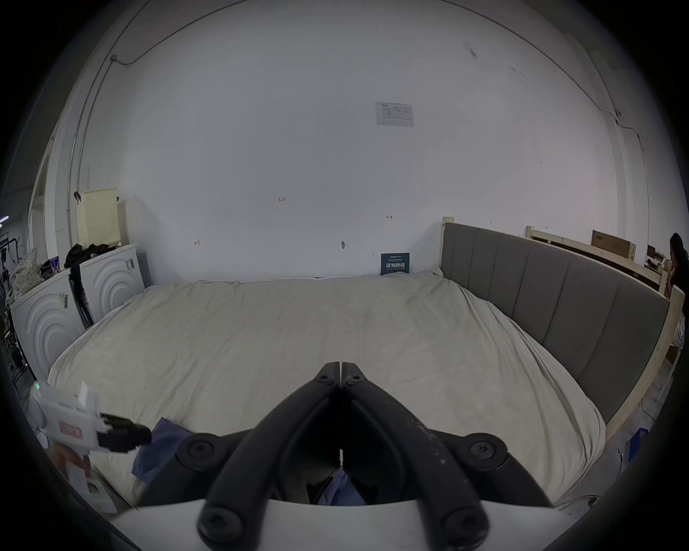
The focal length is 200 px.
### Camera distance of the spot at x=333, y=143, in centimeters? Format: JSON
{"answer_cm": 98.3}

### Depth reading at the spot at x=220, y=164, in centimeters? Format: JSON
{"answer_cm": 98.3}

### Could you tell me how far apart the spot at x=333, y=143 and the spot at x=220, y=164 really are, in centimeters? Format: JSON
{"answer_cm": 70.7}

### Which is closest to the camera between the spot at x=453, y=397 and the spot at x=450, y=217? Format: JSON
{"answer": "spot at x=453, y=397"}

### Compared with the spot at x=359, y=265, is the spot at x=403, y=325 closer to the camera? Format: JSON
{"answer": true}

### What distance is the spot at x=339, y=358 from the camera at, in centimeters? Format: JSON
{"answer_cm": 50.7}

